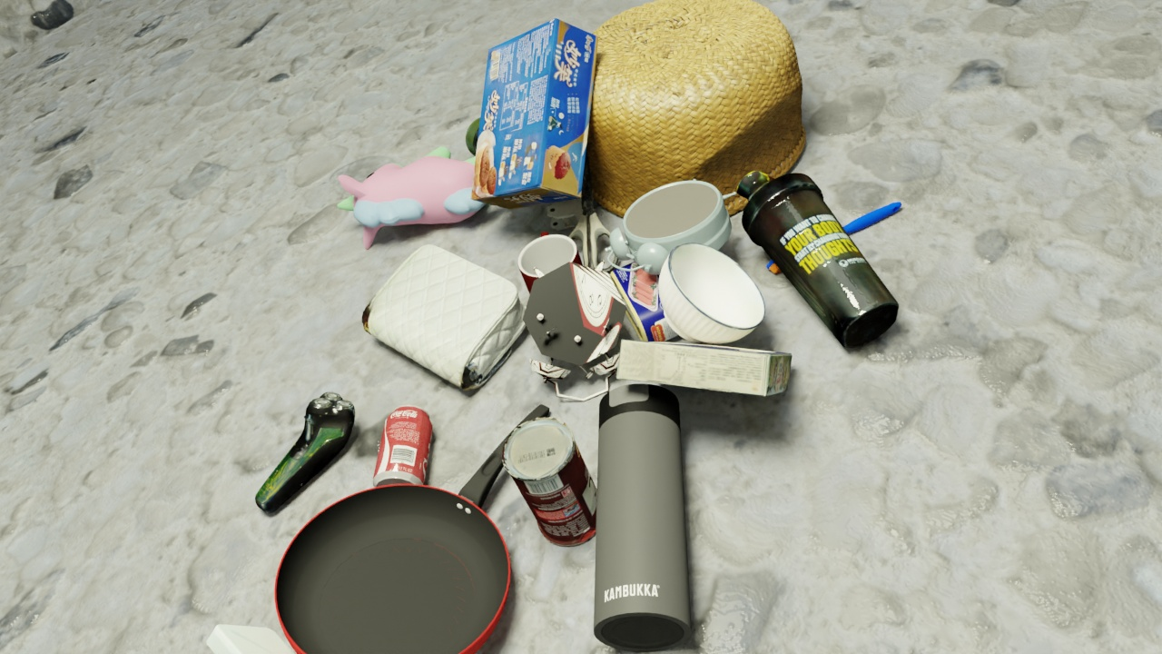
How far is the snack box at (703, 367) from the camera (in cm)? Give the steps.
Opposite edges: (618, 357), (790, 376)
Actual size across the line of sight ≈ 17.2 cm
Size in pixels = √((790 - 618)² + (376 - 357)²) = 173 px
Focal length ≈ 830 px
Depth = focal length · actual size / size in pixels = 830 · 17.2 / 173 = 82.5 cm
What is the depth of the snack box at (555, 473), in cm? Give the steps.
Opposite edges: (525, 422), (580, 544)
Actual size across the line of sight ≈ 12.8 cm
Size in pixels = √((580 - 525)² + (544 - 422)²) = 134 px
Depth = focal length · actual size / size in pixels = 830 · 12.8 / 134 = 79.3 cm
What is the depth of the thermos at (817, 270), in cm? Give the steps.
Opposite edges: (755, 171), (871, 342)
Actual size across the line of sight ≈ 22.8 cm
Size in pixels = √((871 - 755)² + (342 - 171)²) = 207 px
Depth = focal length · actual size / size in pixels = 830 · 22.8 / 207 = 91.4 cm
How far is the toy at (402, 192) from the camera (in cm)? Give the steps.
Opposite edges: (338, 206), (473, 167)
Actual size across the line of sight ≈ 20.0 cm
Size in pixels = √((473 - 338)² + (206 - 167)²) = 141 px
Depth = focal length · actual size / size in pixels = 830 · 20.0 / 141 = 117.7 cm
